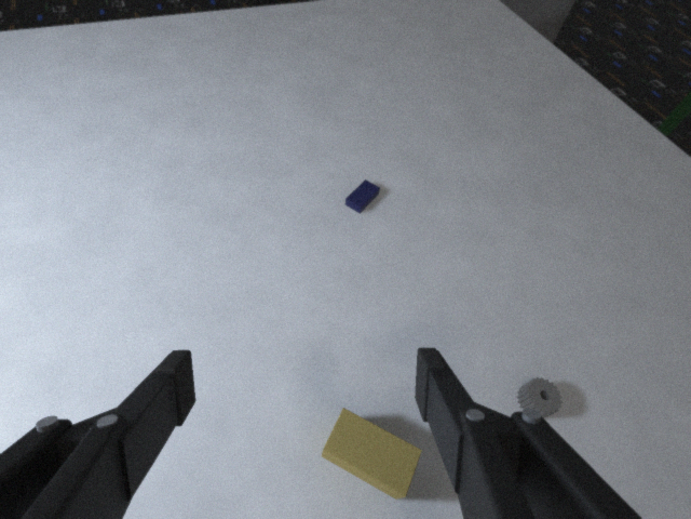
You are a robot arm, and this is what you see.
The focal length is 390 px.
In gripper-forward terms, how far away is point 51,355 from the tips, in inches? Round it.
10 inches.
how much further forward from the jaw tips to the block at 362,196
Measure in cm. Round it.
41 centimeters.
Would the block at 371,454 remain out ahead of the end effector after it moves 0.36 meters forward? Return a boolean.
False
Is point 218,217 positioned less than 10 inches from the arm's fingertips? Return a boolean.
False
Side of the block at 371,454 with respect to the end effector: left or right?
Right.
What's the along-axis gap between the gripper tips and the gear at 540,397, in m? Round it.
0.21 meters.
